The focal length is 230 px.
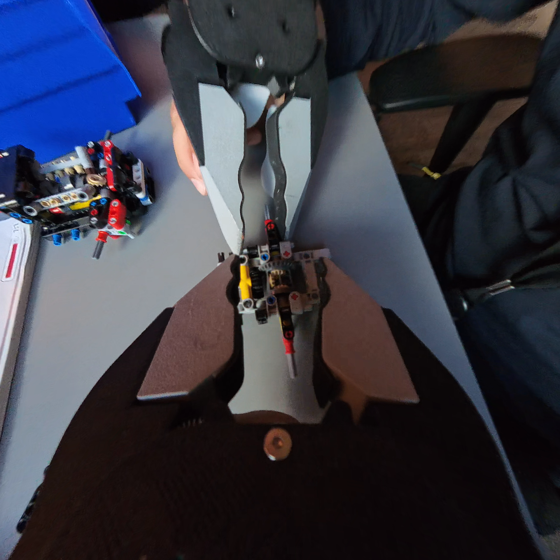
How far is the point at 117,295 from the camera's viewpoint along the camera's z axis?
19.1 cm

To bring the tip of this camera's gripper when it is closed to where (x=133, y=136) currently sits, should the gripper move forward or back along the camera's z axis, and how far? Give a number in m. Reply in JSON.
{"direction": "forward", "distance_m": 0.092}

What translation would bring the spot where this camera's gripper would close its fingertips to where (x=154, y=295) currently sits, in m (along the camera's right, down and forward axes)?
(-0.101, 0.027, 0.038)

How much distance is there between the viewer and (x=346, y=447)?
0.049m

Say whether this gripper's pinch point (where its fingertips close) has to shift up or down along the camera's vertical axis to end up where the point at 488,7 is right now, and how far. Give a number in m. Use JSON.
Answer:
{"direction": "up", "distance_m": 0.238}

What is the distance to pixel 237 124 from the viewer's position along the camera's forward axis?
139mm

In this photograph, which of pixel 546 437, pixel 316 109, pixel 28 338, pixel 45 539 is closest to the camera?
pixel 45 539

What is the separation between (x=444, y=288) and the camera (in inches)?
8.93

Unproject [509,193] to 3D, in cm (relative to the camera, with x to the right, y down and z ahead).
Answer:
(18.6, -7.0, 19.0)

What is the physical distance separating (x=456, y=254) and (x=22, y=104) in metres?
0.391

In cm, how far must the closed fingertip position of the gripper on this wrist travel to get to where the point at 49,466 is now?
12.6

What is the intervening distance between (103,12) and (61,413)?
475mm

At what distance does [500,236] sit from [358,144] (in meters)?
0.149

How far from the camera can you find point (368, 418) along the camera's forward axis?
6.4cm

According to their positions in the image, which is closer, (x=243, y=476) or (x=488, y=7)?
(x=243, y=476)

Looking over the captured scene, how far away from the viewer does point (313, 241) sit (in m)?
0.203

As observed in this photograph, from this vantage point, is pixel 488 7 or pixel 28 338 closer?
pixel 28 338

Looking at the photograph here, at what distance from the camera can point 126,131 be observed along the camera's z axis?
24.7 cm

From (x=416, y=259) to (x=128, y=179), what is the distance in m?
0.249

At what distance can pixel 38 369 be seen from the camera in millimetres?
173

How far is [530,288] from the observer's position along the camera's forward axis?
0.544 ft

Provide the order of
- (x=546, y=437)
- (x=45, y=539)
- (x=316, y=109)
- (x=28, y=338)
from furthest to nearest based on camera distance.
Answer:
(x=546, y=437)
(x=28, y=338)
(x=316, y=109)
(x=45, y=539)

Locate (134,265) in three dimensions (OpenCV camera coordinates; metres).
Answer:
(-0.123, -0.012, 0.199)

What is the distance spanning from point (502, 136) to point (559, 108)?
6.7cm

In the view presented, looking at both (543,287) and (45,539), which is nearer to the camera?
(45,539)

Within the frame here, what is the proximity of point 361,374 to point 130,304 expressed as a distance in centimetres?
18.7

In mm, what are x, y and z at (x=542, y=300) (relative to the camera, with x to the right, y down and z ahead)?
(181, 14, 162)
